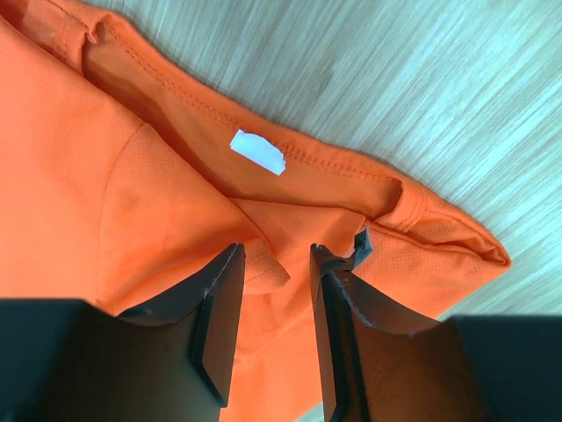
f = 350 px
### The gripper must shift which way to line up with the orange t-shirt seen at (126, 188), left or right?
Left!

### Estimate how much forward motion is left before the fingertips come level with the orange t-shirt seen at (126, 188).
Looks like 3.1 centimetres.

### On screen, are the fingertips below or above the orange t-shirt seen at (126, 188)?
The fingertips appear below the orange t-shirt seen at (126, 188) in the image.

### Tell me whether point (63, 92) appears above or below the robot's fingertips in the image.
Point (63, 92) appears above the robot's fingertips in the image.

